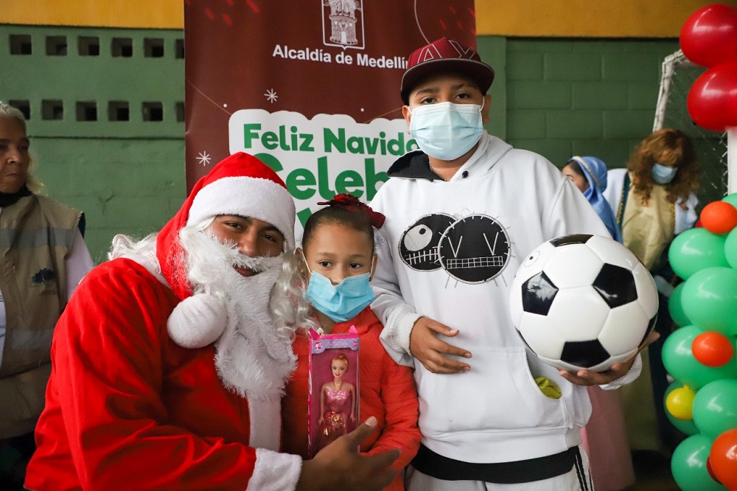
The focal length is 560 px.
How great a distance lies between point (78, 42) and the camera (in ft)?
12.5

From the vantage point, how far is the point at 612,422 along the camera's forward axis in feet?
9.62

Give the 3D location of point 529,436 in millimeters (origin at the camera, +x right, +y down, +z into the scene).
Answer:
(416, 494, 1456)

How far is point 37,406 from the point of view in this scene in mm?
2219

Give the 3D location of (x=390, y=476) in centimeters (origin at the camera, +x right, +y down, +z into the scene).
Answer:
(5, 56, 136)

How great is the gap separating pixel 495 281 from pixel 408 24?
1574mm

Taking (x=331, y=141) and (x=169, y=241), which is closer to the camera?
(x=169, y=241)

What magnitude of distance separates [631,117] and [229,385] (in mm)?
3940

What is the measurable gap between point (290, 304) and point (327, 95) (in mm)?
1304

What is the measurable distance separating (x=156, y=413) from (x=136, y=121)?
3080mm

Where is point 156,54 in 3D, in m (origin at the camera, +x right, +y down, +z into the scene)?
(-1.49, -1.35, 3.97)

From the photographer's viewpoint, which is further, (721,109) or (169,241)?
(721,109)

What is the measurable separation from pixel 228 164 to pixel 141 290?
1.49 ft

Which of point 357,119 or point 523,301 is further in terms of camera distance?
point 357,119

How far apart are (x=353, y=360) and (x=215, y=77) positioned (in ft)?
5.08

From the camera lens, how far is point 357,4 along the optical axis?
254 centimetres

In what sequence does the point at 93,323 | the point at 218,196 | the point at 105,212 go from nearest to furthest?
the point at 93,323, the point at 218,196, the point at 105,212

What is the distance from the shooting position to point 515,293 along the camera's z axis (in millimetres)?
1391

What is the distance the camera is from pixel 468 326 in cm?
152

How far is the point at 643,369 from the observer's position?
349 cm

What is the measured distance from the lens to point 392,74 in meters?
2.61

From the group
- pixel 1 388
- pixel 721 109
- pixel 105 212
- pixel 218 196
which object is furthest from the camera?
pixel 105 212

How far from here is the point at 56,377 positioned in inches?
50.1
